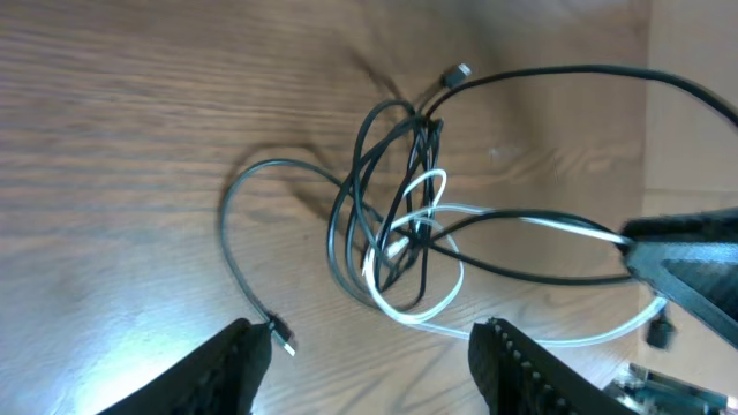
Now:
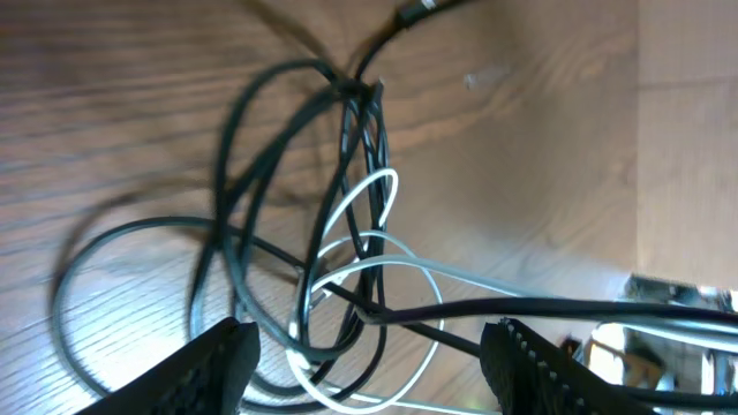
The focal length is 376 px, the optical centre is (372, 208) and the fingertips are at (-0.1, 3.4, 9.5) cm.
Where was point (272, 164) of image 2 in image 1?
[380, 153]
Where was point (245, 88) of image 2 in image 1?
[372, 111]
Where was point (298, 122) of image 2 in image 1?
[393, 135]
